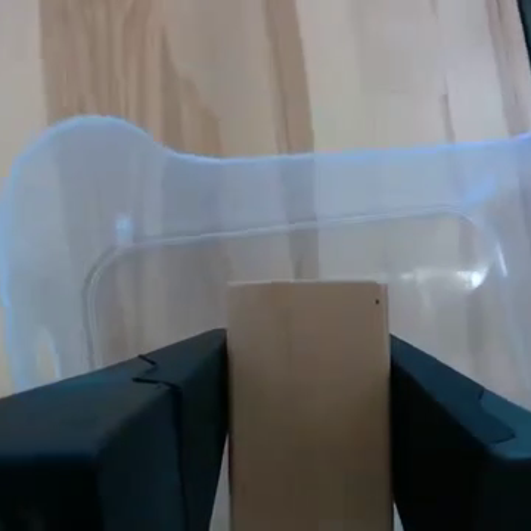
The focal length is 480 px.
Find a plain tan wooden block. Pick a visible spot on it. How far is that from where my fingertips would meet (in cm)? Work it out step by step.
Where the fingertips would meet: pixel (296, 353), depth ≈ 11.0 cm
Plain tan wooden block: pixel (309, 326), depth ≈ 8.7 cm
Forward = object depth − fingertip depth = 8.7 − 11.0 = -2.3 cm
Right of the fingertips ≈ 0.0 cm
Down from the fingertips ≈ -0.9 cm
Total distance = √(forward² + right² + down²) = √((-2.3)² + 0.0² + (-0.9)²) = 2.5 cm
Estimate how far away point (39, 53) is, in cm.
18.1
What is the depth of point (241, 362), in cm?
8.7
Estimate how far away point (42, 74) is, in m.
0.180
